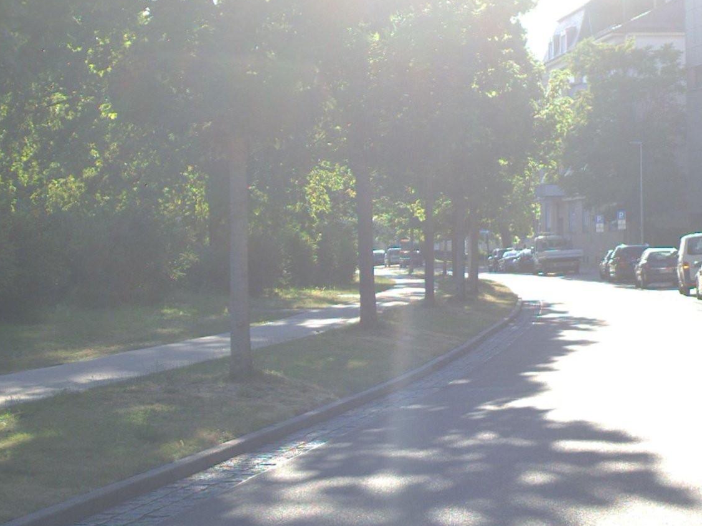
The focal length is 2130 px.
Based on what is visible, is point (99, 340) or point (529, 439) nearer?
point (529, 439)

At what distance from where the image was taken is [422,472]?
14.8 metres

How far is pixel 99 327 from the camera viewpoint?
34.9 metres

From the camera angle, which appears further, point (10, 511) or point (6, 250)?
point (6, 250)

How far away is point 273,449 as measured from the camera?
57.5 ft

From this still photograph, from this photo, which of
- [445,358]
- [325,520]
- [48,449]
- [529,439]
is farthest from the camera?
[445,358]

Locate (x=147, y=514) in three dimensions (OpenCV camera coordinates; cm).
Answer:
(-123, 151, 1297)

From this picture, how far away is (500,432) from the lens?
17.9 m

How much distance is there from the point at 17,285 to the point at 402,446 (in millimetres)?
17022

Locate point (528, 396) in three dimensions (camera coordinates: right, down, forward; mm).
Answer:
(1903, 1417, 22797)

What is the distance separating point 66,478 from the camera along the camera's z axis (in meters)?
14.2

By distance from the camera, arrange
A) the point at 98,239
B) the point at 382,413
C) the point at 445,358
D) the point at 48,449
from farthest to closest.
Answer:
the point at 98,239 → the point at 445,358 → the point at 382,413 → the point at 48,449

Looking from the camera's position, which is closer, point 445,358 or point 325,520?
point 325,520

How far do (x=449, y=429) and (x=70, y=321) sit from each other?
60.6 feet

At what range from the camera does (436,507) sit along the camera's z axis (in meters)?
12.6

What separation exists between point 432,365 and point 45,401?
8.46 metres

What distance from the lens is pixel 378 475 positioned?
14.7 metres

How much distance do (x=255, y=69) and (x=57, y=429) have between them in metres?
5.46

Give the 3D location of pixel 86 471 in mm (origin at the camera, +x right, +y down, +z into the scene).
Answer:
(-1804, 1413, 14624)

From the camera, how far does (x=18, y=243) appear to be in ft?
105

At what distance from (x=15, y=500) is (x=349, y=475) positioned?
111 inches

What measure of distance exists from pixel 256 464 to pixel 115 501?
3.31 m

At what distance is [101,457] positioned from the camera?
50.5ft
